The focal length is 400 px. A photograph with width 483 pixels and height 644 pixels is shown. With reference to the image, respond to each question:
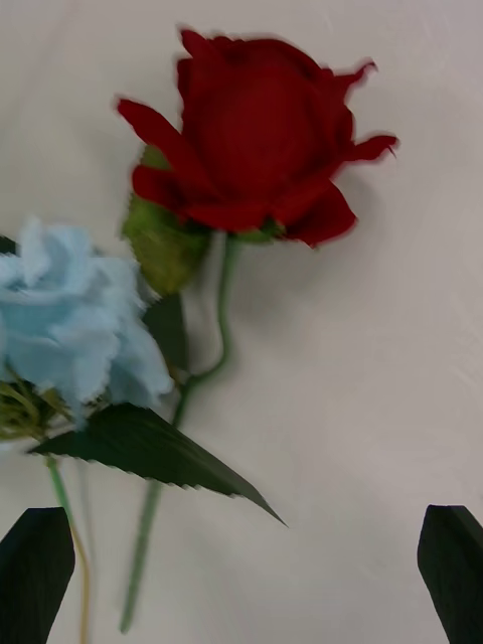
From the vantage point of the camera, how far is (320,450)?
197 millimetres

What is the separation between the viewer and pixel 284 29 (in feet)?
0.537

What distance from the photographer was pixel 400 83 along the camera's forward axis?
0.159 metres

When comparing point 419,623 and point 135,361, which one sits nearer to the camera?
point 135,361

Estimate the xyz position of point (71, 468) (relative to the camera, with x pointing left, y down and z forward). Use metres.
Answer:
(0.097, 0.085, 0.231)

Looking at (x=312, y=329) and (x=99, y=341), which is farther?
(x=312, y=329)

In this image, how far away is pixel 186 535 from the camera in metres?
0.224

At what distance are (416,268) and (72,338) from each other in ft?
0.466

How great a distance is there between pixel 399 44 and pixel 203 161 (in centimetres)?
10.6

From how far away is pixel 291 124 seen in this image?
11.0 centimetres

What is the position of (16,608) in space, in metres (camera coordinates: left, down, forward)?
(0.042, 0.055, 0.075)

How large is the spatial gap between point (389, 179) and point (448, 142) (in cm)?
2.6

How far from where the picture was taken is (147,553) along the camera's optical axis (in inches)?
9.15

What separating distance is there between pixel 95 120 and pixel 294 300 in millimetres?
128

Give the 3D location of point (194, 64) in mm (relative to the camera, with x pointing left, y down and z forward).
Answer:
(13, -79, 120)

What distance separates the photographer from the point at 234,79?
112 millimetres

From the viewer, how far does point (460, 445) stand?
0.599ft

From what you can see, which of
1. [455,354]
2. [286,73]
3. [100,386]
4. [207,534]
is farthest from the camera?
[207,534]

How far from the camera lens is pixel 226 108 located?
0.112 m

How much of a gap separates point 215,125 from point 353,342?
0.373ft

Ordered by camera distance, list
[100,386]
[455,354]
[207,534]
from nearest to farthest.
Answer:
[100,386] → [455,354] → [207,534]

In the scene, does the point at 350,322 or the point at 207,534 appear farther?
the point at 207,534

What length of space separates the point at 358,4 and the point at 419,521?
233mm
